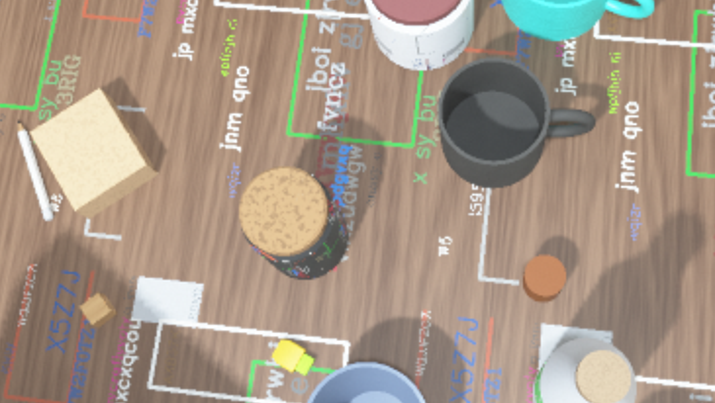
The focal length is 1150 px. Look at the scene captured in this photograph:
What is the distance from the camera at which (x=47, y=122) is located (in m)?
0.929

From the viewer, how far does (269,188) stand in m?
0.812

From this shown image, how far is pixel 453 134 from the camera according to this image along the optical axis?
0.926 metres

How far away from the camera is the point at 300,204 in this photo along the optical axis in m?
0.807

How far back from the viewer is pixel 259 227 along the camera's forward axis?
807 mm

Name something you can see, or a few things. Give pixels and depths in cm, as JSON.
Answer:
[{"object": "bottle", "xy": [586, 384], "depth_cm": 65.6}, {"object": "cylinder", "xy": [543, 278], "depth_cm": 86.0}, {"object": "jar", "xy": [292, 222], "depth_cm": 80.5}]

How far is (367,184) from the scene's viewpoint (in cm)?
92.9

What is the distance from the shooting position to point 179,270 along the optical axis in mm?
931
